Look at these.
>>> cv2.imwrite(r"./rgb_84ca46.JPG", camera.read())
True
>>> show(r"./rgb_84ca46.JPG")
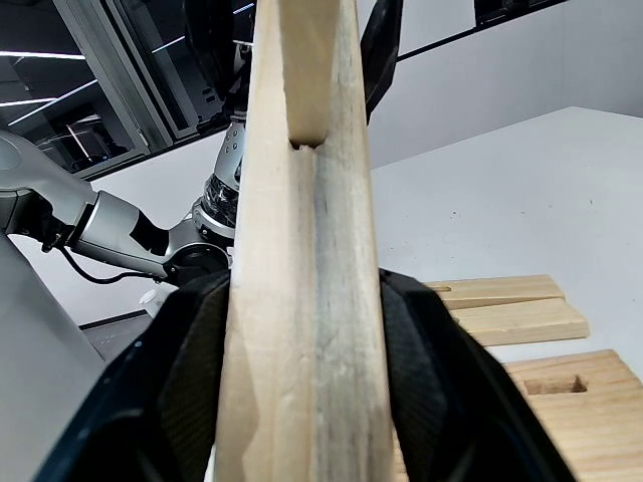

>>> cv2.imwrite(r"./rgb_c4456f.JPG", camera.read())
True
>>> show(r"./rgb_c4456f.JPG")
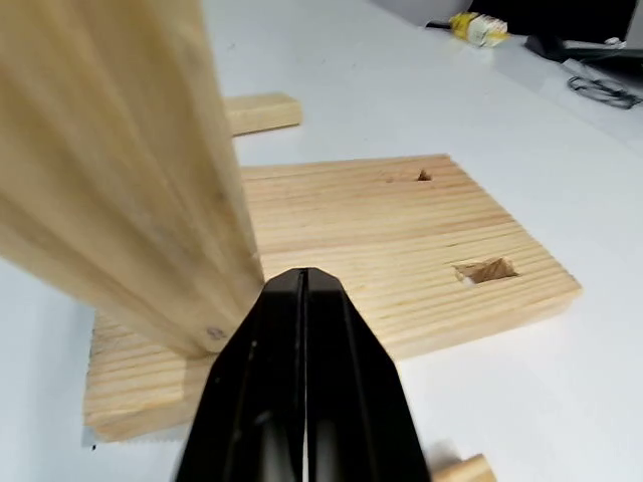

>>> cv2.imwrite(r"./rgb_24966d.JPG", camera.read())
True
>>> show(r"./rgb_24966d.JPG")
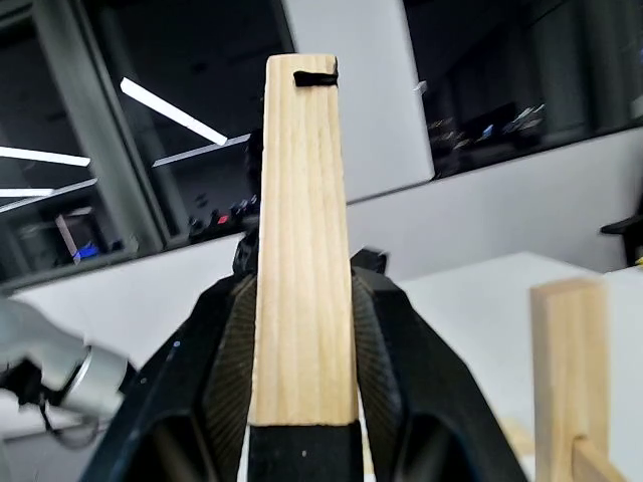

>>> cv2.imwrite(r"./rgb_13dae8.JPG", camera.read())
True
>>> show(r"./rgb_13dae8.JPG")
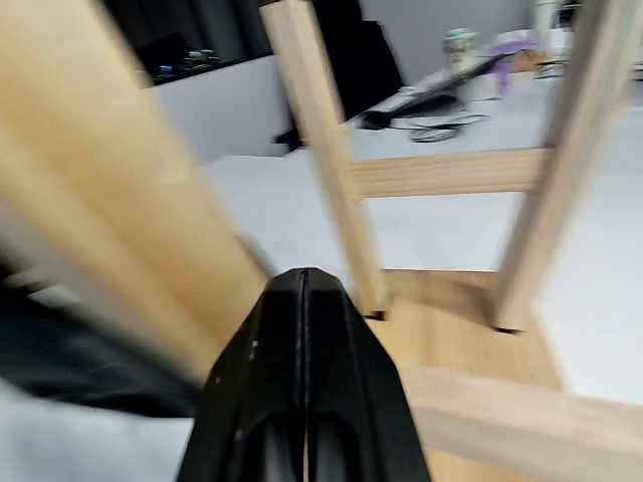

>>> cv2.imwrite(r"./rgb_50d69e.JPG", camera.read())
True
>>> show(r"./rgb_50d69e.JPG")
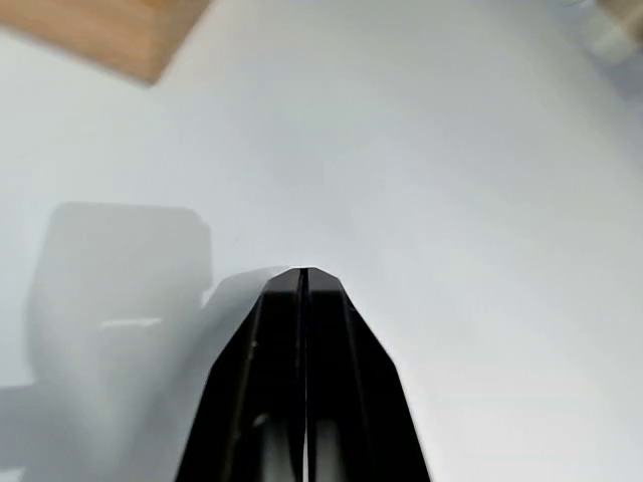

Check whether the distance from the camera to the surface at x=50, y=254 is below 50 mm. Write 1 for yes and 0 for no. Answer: 0
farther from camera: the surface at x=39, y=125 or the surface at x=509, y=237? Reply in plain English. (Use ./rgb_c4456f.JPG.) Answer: The more distant is the surface at x=509, y=237.
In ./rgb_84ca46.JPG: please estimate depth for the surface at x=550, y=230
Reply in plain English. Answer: 388 mm, roughly.
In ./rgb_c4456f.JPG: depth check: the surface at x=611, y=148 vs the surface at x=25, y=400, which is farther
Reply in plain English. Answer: The surface at x=611, y=148 lies farther out.
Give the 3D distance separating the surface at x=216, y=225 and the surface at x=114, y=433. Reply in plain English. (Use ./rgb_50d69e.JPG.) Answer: Just about 68 mm.
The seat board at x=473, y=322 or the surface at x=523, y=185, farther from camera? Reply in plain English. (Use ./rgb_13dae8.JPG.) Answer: Farther: the seat board at x=473, y=322
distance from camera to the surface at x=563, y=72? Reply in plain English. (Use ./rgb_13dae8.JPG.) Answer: 152 mm.
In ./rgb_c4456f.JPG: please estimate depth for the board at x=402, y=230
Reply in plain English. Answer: That's 180 mm.
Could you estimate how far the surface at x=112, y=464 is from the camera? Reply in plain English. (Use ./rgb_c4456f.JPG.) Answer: Its depth is about 108 mm.
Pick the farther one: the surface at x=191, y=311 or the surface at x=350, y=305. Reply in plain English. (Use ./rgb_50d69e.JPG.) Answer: the surface at x=191, y=311
